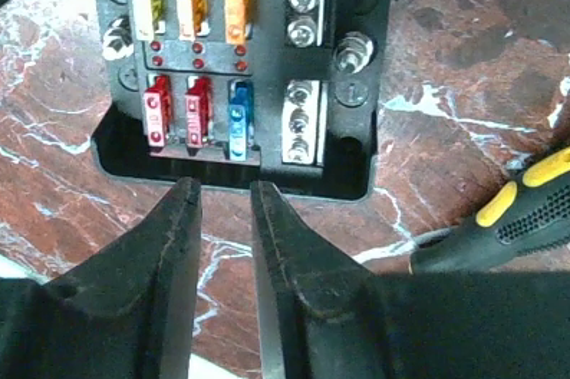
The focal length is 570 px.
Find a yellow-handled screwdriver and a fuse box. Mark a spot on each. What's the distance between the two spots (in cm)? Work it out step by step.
Yellow-handled screwdriver: at (556, 195), depth ≈ 16.6 cm
Fuse box: at (226, 45), depth ≈ 15.8 cm
Offset in the image plane ≈ 10.7 cm
Depth offset = 16.6 − 15.8 = 0.8 cm
Total distance = √(offset in the image plane² + depth offset²) = √(10.7² + 0.8²) = 10.7 cm
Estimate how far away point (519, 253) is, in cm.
18.1
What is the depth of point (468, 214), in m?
0.202
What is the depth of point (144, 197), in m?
0.230
